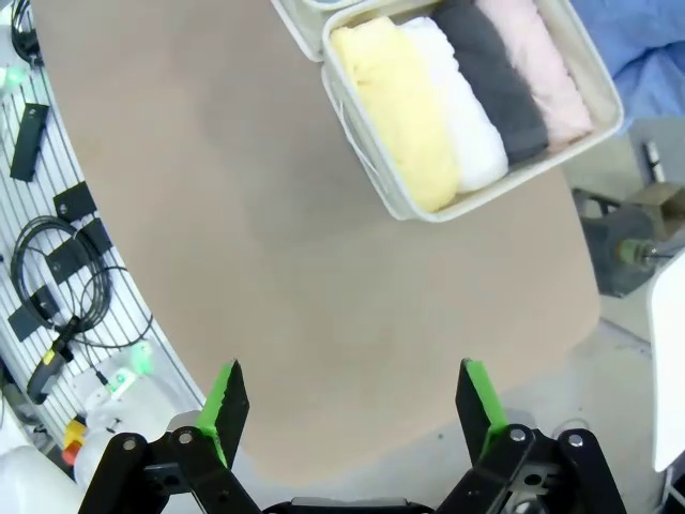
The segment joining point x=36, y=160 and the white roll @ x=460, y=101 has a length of 73.2 cm.
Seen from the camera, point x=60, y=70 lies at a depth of 40.0 cm.
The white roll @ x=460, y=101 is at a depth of 37.6 cm.
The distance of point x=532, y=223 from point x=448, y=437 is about 142.3 cm.
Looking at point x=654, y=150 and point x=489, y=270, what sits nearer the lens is point x=489, y=270.
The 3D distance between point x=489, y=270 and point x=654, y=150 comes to 172.4 cm.
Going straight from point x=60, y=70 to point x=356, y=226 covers 49.1 cm.
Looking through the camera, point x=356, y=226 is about 47.8 cm away.
